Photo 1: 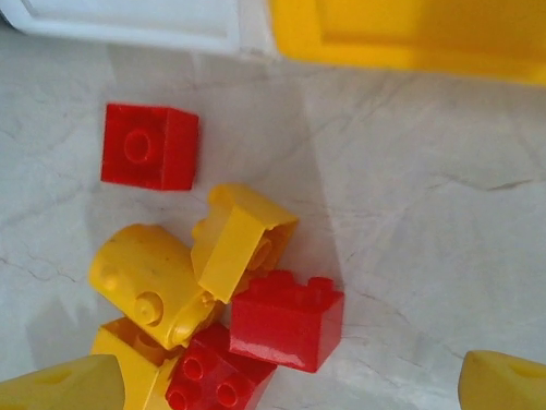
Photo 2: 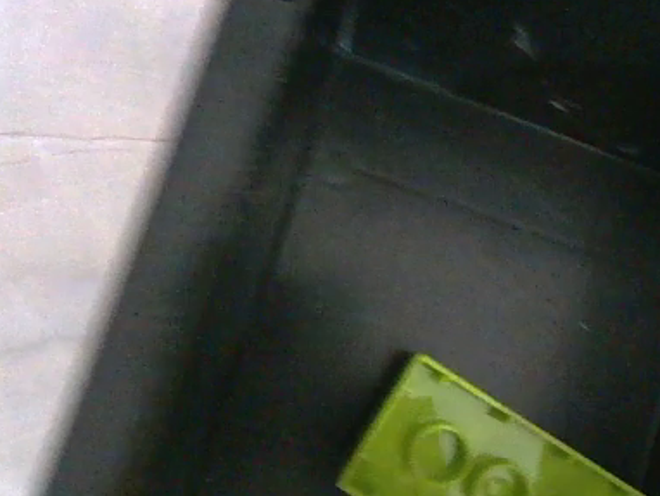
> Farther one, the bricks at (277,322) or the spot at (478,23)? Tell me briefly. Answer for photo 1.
The bricks at (277,322).
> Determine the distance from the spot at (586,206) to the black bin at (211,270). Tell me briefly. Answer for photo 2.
Around 0.110 meters.
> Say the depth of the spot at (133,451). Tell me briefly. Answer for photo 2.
About 0.074 meters from the camera.
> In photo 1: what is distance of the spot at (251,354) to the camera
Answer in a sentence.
I'd estimate 0.140 meters.
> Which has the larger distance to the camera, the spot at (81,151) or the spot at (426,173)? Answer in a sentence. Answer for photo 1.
The spot at (81,151) is more distant.
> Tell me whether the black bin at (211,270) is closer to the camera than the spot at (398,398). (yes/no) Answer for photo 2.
yes
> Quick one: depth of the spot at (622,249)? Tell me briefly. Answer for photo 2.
Around 0.156 meters.
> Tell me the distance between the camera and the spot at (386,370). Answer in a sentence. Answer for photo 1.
It's about 0.154 meters away.
